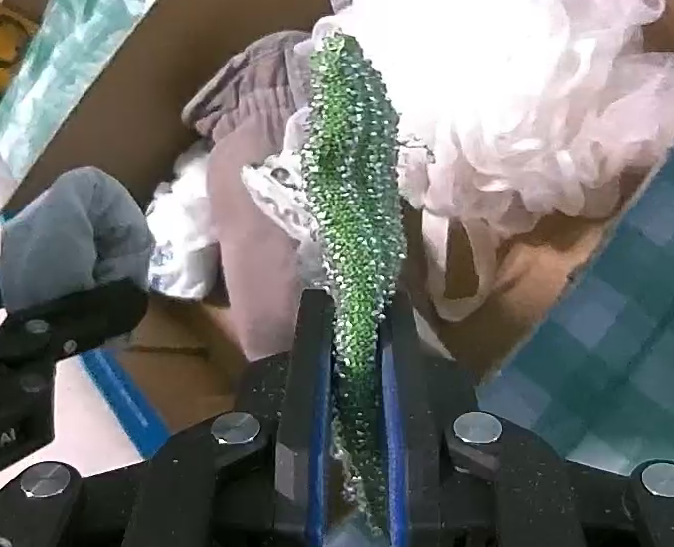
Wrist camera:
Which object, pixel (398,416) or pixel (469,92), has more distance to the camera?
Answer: pixel (469,92)
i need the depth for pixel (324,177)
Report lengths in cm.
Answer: 11.4 cm
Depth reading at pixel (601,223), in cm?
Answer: 27.9 cm
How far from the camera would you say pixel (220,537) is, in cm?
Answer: 7.0 cm
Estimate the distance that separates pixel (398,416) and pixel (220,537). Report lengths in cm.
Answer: 3.1 cm
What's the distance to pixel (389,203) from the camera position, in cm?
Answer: 11.8 cm
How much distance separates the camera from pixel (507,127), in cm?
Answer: 19.9 cm
